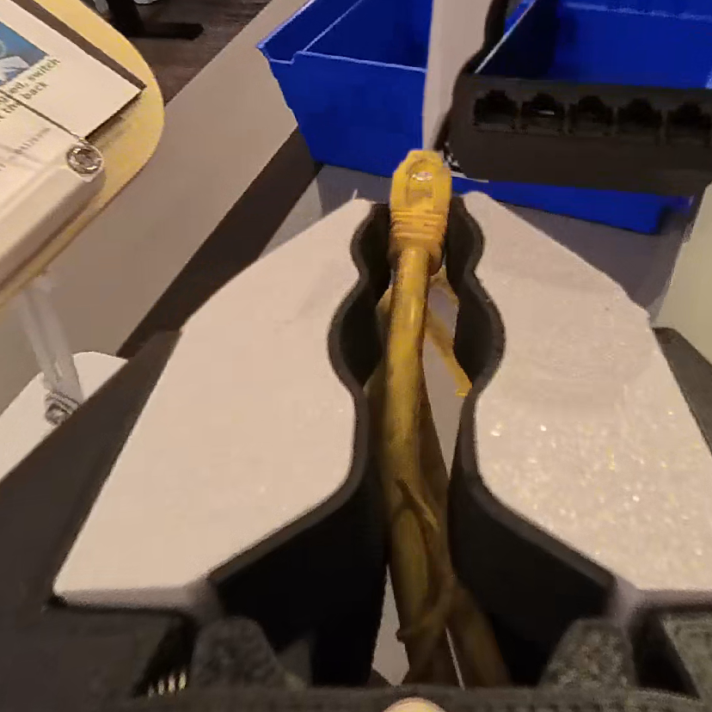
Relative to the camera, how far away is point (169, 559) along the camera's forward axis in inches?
2.77

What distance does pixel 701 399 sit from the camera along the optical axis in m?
0.08

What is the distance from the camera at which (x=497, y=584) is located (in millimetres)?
74

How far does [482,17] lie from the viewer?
0.20 metres

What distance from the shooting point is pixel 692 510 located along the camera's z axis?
70 mm

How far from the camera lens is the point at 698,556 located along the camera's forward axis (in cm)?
6.6

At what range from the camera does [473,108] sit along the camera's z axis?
20.1cm
